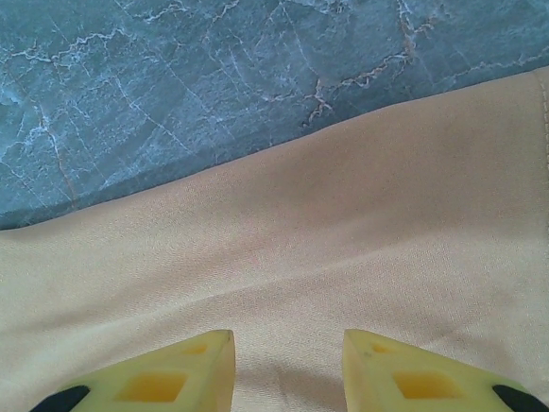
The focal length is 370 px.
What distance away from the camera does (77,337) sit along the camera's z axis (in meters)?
0.17

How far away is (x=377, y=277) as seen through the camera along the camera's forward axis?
132mm

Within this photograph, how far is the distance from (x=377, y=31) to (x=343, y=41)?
0.01 m

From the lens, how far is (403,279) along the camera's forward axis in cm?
13.0

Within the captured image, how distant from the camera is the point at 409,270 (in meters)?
0.13

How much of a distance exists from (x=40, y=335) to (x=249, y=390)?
4.16 inches

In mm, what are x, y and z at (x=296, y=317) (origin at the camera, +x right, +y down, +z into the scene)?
(9, 44, 144)

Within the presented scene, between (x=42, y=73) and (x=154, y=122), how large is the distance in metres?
0.05

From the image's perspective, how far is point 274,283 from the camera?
0.467 feet

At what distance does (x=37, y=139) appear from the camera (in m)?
0.15

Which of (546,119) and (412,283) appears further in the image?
(412,283)

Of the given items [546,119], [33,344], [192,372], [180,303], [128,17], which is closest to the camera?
[192,372]

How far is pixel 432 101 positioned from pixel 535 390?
110 millimetres

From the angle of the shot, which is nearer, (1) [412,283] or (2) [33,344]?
(1) [412,283]

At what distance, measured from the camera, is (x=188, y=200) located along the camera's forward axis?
14.2 centimetres

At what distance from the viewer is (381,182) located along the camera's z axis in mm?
123

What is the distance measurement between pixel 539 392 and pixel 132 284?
0.16 meters

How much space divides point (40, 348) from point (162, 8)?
166 millimetres

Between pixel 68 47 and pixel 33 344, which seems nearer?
pixel 68 47

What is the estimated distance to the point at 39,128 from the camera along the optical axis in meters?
0.15

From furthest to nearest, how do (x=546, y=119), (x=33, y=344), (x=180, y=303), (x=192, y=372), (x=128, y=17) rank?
(x=33, y=344) → (x=180, y=303) → (x=128, y=17) → (x=546, y=119) → (x=192, y=372)

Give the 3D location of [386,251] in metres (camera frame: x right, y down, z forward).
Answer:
(0.039, 0.016, 0.129)

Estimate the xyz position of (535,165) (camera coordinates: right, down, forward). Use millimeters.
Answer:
(80, -12, 110)
